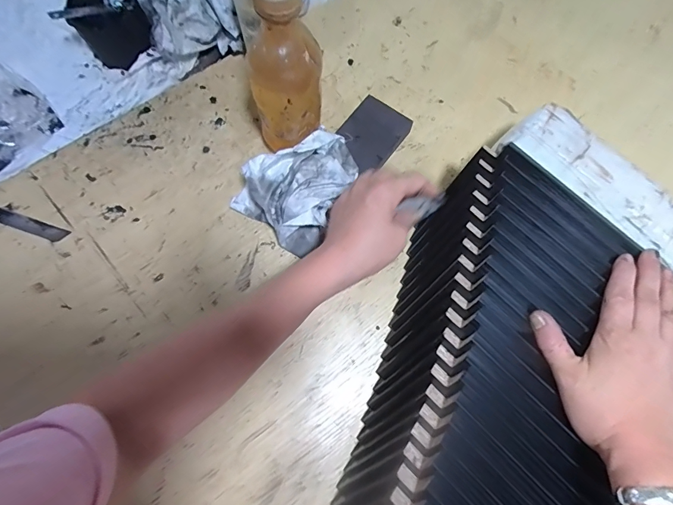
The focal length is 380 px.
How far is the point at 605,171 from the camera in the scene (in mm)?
374

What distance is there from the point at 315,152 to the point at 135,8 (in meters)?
0.313

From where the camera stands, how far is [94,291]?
438 mm

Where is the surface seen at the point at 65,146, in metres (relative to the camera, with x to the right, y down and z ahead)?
(-0.343, -0.134, 0.492)

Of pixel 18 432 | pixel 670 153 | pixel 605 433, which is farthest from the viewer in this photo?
pixel 670 153

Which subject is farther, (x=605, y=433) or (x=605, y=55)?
(x=605, y=55)

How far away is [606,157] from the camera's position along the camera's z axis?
381 mm

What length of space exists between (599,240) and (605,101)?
0.974 ft

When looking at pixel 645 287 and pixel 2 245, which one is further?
pixel 2 245

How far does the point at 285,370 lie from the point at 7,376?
29.9cm

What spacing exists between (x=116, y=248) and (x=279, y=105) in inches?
10.09

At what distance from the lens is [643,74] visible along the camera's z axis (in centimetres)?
53.4

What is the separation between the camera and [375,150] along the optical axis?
47.9 cm

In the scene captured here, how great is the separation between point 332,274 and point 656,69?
58.7 centimetres

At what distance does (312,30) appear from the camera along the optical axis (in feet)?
1.786

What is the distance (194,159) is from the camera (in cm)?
48.8

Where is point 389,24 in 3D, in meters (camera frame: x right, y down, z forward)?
(0.078, -0.331, 0.553)

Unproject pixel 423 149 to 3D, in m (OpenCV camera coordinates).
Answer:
(0.114, -0.134, 0.495)

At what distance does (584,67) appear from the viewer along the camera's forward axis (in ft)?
1.752

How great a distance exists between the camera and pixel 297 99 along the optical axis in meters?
0.375

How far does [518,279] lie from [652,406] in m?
0.128

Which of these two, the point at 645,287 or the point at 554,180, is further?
the point at 554,180

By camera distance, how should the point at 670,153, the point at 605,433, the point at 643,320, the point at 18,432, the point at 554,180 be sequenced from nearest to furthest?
the point at 18,432 < the point at 605,433 < the point at 643,320 < the point at 554,180 < the point at 670,153
